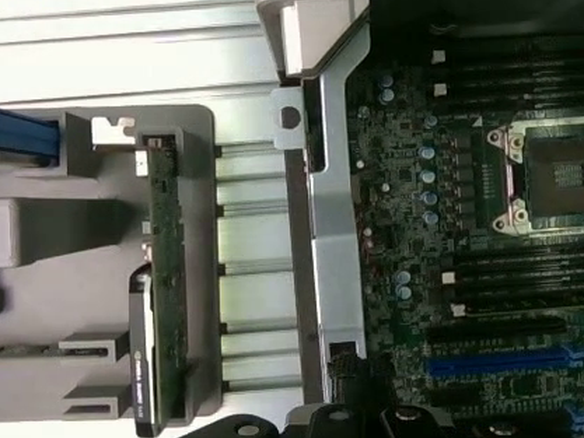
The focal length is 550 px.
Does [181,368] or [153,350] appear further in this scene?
[181,368]

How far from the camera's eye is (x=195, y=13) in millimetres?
369

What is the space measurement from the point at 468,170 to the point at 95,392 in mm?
277

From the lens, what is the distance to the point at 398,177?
1.141 feet

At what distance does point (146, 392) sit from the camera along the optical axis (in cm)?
30.0

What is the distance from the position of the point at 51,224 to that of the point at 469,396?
0.881 feet

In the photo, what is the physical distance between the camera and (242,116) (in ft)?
1.216

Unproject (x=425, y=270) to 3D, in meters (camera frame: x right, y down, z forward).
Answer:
(0.085, 0.033, 0.349)

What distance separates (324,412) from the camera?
4.35 inches

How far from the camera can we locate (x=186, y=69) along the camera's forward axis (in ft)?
1.218

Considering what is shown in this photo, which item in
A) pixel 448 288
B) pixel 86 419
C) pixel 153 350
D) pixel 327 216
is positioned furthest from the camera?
pixel 86 419

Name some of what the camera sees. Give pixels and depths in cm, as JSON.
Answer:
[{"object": "bare CPU socket", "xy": [565, 174], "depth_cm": 34.0}, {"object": "gpu", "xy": [167, 286], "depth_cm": 31.2}]

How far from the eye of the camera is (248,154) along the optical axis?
0.371 metres

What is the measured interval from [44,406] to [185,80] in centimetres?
23.7

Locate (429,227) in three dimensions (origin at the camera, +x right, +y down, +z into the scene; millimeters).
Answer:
(88, 5, 348)

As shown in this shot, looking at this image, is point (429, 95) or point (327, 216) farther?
point (429, 95)

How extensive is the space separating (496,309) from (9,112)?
29.7cm

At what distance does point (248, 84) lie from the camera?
14.53 inches
